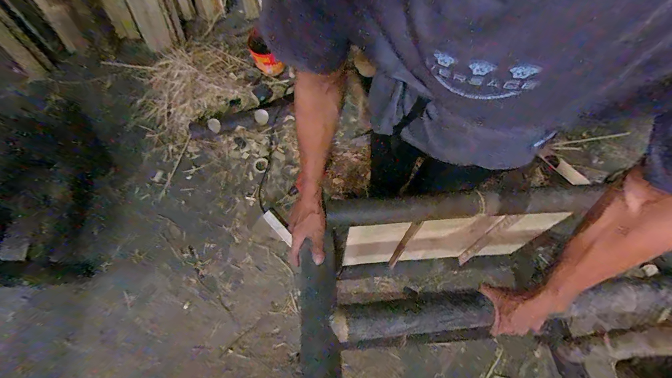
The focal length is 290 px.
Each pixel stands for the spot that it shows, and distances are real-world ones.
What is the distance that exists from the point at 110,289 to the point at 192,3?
1191 millimetres

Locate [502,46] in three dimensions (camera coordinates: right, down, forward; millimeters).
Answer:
(121, -104, 213)

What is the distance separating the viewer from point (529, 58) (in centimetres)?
21.9

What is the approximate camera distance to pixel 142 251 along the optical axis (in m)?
1.166

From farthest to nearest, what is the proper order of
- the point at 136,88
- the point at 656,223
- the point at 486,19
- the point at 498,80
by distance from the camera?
the point at 136,88, the point at 656,223, the point at 498,80, the point at 486,19

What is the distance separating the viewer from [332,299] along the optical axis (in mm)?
1117

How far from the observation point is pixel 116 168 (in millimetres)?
1241

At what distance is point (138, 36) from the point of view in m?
1.203

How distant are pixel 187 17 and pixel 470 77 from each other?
138.2 cm

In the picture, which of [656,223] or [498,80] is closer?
[498,80]

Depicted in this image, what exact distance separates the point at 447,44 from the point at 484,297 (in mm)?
484

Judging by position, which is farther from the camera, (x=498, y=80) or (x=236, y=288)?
(x=236, y=288)

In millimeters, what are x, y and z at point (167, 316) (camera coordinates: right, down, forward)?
(-645, 488, 1121)

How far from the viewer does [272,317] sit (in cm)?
112.0

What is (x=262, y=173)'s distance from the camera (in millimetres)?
1280

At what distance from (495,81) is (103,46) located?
1.339 m

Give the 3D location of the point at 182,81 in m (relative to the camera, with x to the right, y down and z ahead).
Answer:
(-0.667, -0.467, 1.277)

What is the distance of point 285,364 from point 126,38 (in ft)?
4.542

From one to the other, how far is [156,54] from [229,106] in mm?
419

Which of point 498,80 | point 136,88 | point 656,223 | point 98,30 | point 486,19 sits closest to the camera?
point 486,19

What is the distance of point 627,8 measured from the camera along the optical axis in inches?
6.30

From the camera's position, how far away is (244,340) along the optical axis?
1.097m

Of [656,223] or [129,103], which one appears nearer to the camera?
[656,223]
